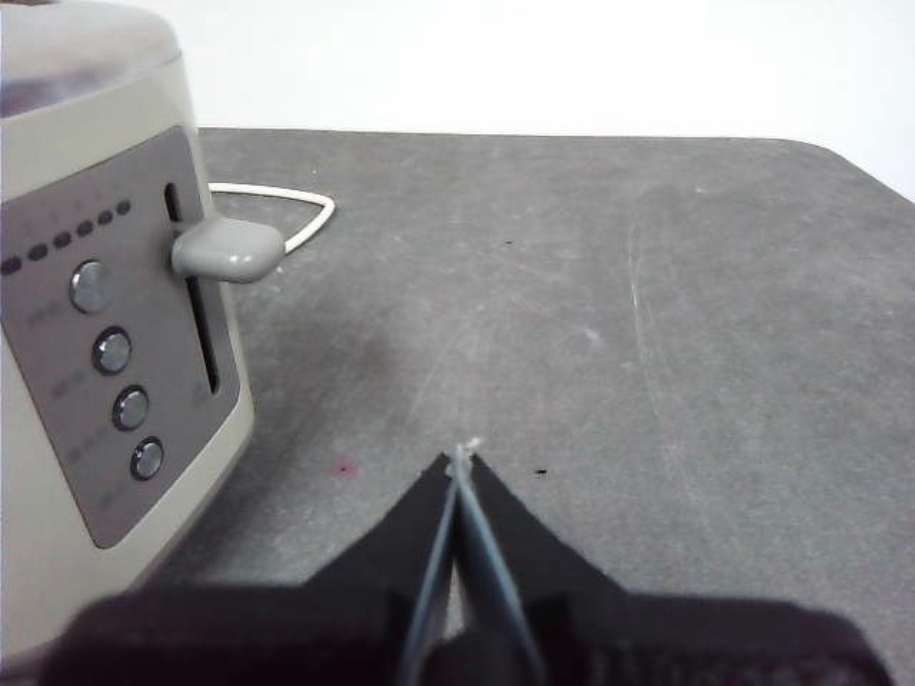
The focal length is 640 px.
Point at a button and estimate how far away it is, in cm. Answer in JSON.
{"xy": [90, 282], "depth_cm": 17.0}
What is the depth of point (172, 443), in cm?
21.4
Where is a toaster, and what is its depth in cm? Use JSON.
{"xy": [129, 413], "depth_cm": 19.0}
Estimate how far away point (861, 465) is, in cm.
30.2
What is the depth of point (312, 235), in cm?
48.4
